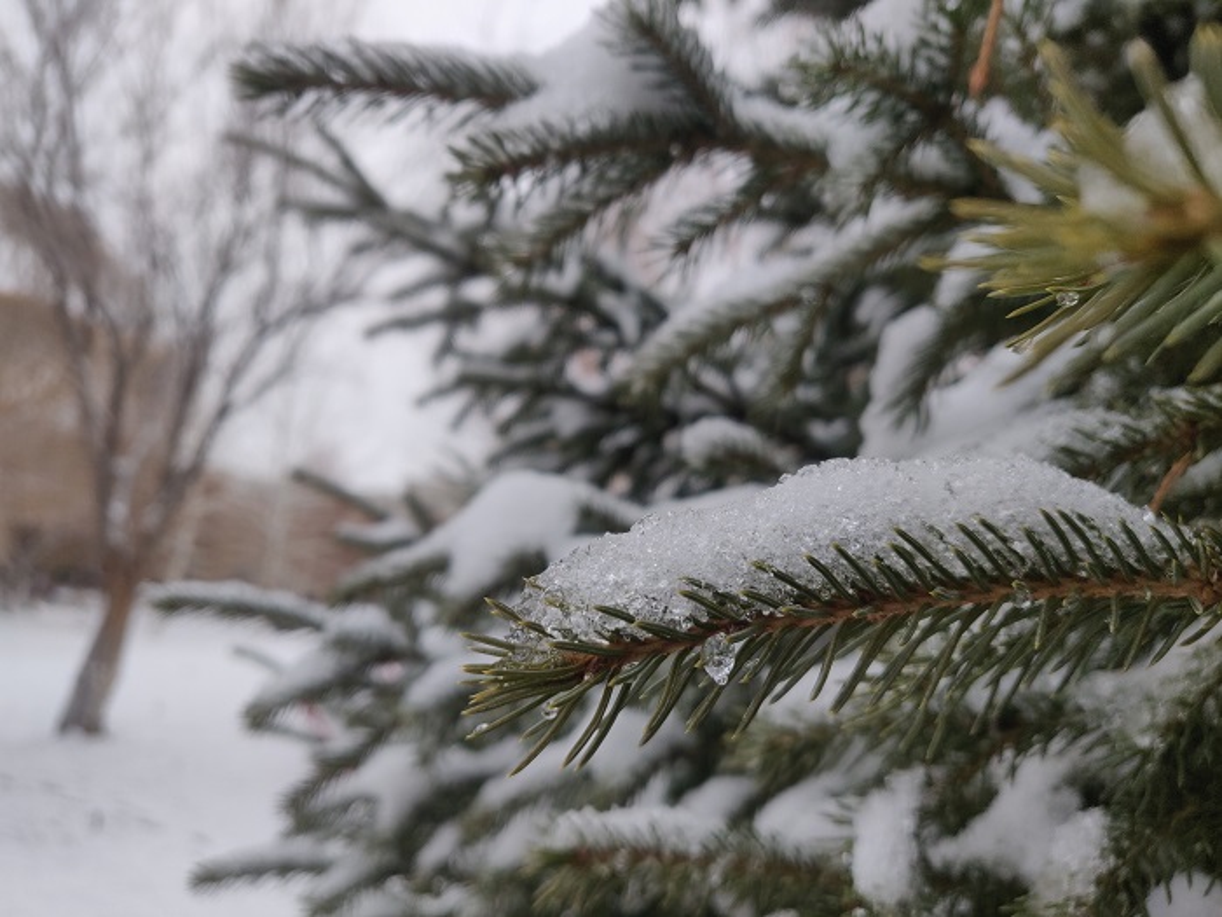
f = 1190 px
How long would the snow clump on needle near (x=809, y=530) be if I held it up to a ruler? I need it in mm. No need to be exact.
It measures roughly 116 mm.
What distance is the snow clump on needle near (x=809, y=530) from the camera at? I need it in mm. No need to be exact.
Around 221 mm.
